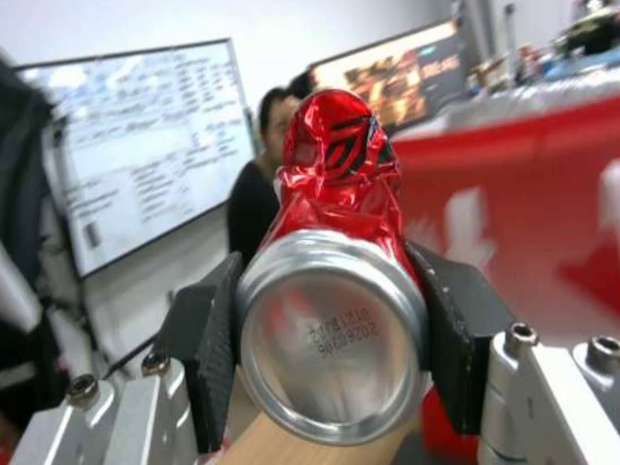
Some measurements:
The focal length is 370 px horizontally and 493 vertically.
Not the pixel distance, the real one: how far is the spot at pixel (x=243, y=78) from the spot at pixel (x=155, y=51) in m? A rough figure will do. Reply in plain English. It comes to 0.9 m.
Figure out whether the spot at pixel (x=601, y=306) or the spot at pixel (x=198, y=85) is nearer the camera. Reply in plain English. It looks like the spot at pixel (x=601, y=306) is nearer.
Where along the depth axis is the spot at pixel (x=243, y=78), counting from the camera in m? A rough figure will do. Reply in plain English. Roughly 3.1 m.
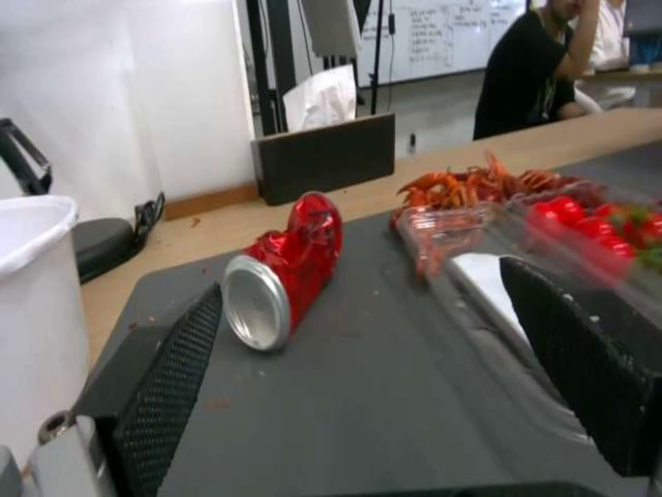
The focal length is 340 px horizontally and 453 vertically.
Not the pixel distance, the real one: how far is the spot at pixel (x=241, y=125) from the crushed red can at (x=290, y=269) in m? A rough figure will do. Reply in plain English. It comes to 0.4 m.
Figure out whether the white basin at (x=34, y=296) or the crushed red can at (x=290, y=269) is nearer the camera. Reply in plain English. It looks like the white basin is nearer.
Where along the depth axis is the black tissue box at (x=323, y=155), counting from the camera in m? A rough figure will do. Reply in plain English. Roughly 0.6 m.
